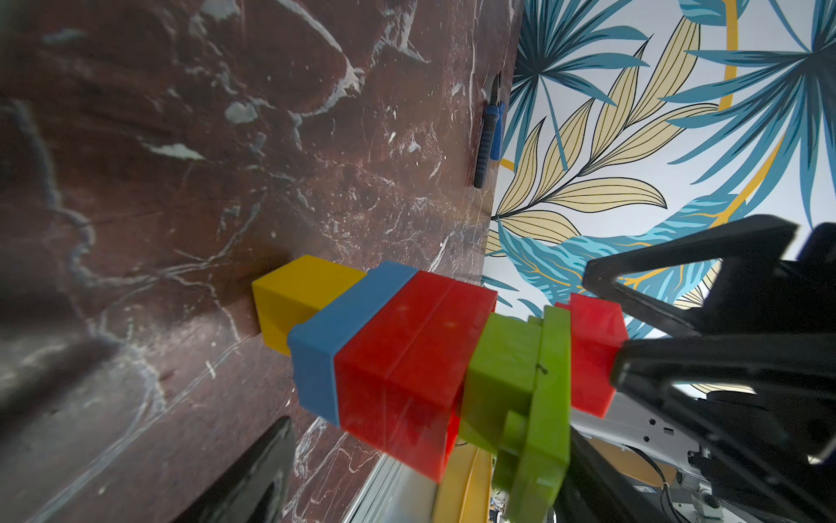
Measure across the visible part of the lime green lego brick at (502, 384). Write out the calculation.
Actual size: about 1.9 cm
Opposite edges: (466, 376), (531, 392)
Apparent size = sqrt((531 - 466)^2 + (392 - 376)^2) = 67 px
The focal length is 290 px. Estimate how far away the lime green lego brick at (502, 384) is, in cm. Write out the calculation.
Depth = focal length * actual size / apparent size = 290 * 1.9 / 67 = 8.2 cm
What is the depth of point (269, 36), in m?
0.116
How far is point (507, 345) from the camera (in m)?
0.097
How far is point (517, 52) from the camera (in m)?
0.628
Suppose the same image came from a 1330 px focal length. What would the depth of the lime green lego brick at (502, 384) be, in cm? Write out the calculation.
Depth = focal length * actual size / apparent size = 1330 * 1.9 / 67 = 37.7 cm
